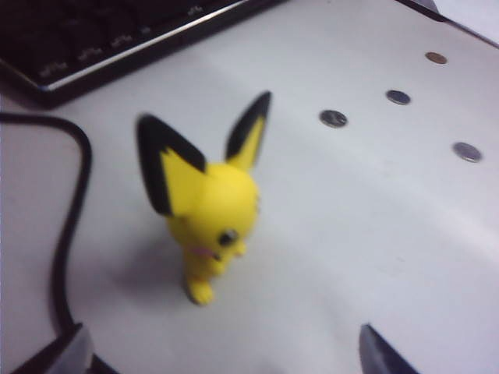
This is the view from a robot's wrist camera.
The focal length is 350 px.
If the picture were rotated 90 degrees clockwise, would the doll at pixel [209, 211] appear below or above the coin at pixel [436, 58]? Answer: above
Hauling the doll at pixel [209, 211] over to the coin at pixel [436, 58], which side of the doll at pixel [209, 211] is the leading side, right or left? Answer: right
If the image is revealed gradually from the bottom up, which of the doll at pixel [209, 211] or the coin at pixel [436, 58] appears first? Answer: the doll
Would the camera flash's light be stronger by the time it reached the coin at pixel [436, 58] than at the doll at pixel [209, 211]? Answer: no
